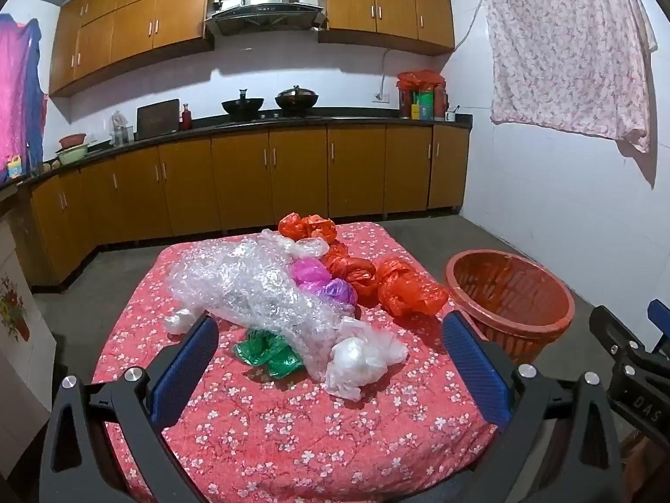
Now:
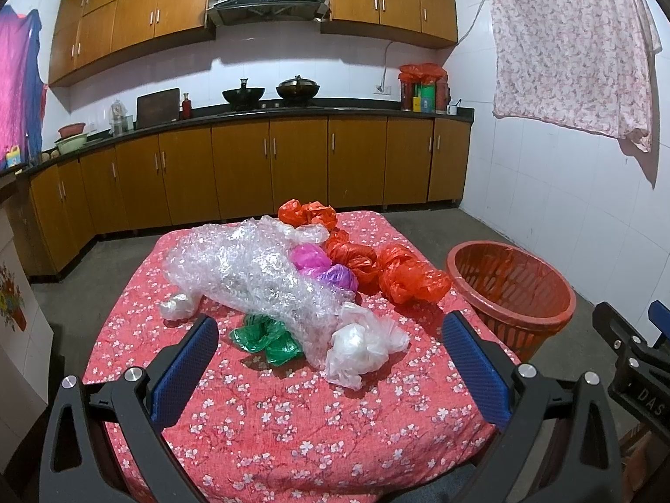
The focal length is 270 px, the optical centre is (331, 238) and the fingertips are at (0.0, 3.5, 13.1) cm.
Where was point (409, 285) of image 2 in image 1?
[406, 298]
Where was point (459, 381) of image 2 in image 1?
[456, 391]
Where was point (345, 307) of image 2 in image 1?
[344, 321]
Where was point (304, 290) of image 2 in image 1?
[304, 306]
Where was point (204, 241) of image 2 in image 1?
[205, 256]
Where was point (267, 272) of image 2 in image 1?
[268, 288]
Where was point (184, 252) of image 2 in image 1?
[186, 268]
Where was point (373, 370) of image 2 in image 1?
[372, 382]
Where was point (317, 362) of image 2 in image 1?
[318, 374]
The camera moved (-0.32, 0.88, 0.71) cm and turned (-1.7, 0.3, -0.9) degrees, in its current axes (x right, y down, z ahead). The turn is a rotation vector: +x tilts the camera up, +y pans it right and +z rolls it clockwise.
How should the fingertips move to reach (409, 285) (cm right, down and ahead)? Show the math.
Same point in image 1: (406, 298)
Lens distortion: small
Without the rotation = (406, 298) rotated by (1.7, -0.3, 0.9) degrees = (403, 291)
Shift in x = 403 − 409 = -6 px, too small to triangulate
Estimated depth ≈ 30.6 cm
Right of the camera ≈ 9.2 cm
Down from the camera ≈ 5.6 cm
From the fingertips = (right, down, depth) − fingertips = (9.2, 5.6, 30.6) − (0.0, 3.5, 13.1) = (9.2, 2.1, 17.5) cm
If I closed now, would that point be between the fingertips? no
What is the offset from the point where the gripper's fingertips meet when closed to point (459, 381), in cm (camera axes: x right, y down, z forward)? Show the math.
Same point in image 1: (456, 391)
Lens distortion: too large to triangulate
Estimated depth ≈ 22.4 cm
Right of the camera ≈ 13.0 cm
Down from the camera ≈ 14.5 cm
From the fingertips = (right, down, depth) − fingertips = (13.0, 14.5, 22.4) − (0.0, 3.5, 13.1) = (13.0, 11.0, 9.3) cm
If I closed now, would that point be between the fingertips? no
